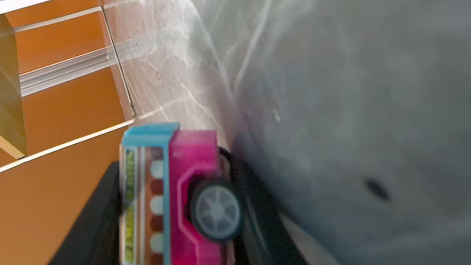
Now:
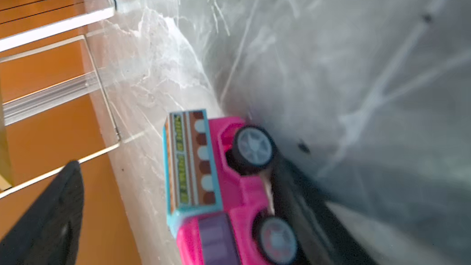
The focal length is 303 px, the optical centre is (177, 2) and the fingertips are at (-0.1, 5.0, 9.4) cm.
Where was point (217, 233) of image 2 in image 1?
out of view
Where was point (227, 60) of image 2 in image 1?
[245, 30]
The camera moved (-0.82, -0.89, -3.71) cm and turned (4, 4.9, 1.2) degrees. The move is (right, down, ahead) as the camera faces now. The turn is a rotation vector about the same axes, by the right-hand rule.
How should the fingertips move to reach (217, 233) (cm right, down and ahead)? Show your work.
Same point in image 1: out of view, so can't triangulate
Estimated depth ~ 7.6 cm
Right of the camera ~ 1.0 cm
Down from the camera ~ 5.4 cm
Offset = (right, down, depth) - fingertips = (1.0, 5.4, 7.6) - (-0.1, 5.0, 9.4) = (1.1, 0.4, -1.8) cm
Would the fingertips close on that exact spot? yes
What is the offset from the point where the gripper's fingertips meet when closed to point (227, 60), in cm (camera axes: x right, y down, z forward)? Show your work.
Same point in image 1: (245, 30)
Lens distortion: small, but non-square pixels can throw off triangulation
Estimated depth ~ 11.2 cm
Right of the camera ~ 1.8 cm
Down from the camera ~ 2.0 cm
Offset = (right, down, depth) - fingertips = (1.8, 2.0, 11.2) - (-0.1, 5.0, 9.4) = (1.9, -3.0, 1.8) cm
Would the fingertips close on that exact spot? no
